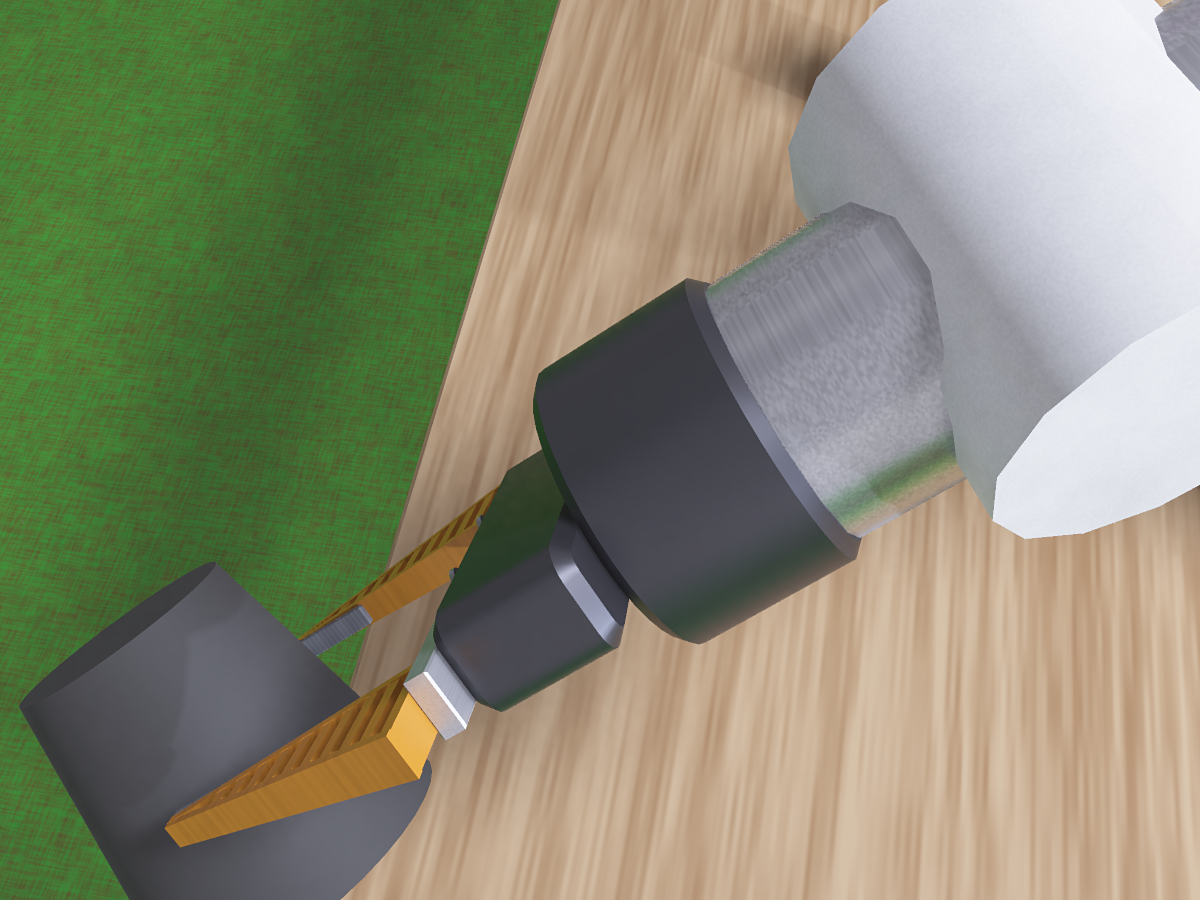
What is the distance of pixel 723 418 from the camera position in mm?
270

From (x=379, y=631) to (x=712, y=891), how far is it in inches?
6.27

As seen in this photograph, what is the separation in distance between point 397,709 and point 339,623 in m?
0.120

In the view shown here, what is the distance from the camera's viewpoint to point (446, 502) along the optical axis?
21.67 inches

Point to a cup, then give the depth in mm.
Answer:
[195,731], 313 mm

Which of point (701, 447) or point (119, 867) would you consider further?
point (119, 867)

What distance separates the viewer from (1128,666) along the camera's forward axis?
0.508 meters

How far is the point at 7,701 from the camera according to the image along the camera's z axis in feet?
4.930

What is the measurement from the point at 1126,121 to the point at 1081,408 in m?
0.054

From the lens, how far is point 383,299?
181.2 cm

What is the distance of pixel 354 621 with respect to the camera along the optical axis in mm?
377

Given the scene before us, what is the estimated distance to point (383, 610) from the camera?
37.8cm

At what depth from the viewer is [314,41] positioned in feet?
6.870

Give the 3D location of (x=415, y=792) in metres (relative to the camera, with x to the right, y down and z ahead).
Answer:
(-0.047, 0.087, 0.340)

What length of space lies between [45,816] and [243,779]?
4.238 feet

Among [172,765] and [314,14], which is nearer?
[172,765]

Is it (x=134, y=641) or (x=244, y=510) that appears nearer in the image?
(x=134, y=641)

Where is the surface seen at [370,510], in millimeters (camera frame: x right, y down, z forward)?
(-280, 74, 1633)
